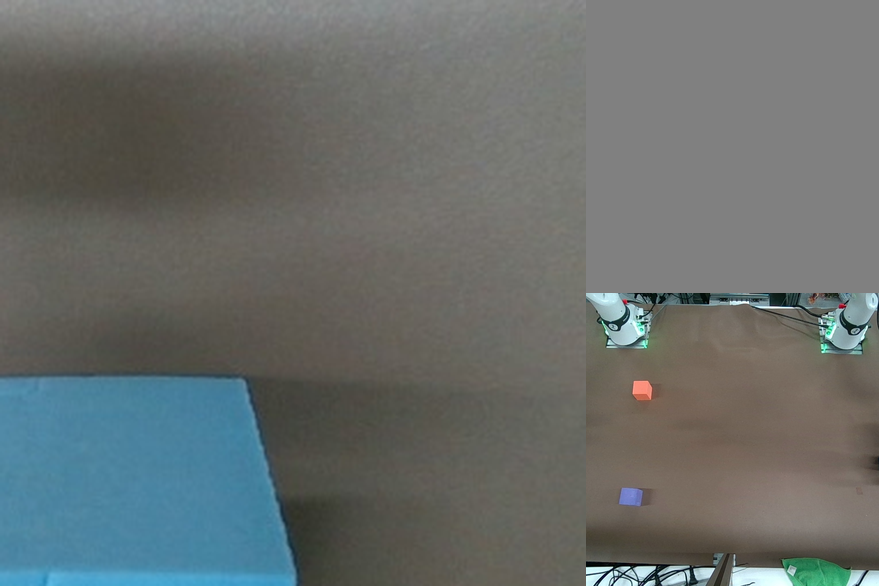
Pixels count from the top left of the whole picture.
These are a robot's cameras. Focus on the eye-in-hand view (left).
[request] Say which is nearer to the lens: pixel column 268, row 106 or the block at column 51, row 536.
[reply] It's the block at column 51, row 536.
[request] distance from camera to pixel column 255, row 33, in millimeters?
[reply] Depth: 143 mm.
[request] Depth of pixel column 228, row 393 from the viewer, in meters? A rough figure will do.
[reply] About 0.16 m from the camera.
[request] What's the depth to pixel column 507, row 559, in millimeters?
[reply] Somewhere near 186 mm.
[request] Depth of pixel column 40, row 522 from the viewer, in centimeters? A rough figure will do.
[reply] I'd estimate 12 cm.
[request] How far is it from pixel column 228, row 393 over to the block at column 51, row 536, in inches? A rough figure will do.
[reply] Best guess: 2 in.
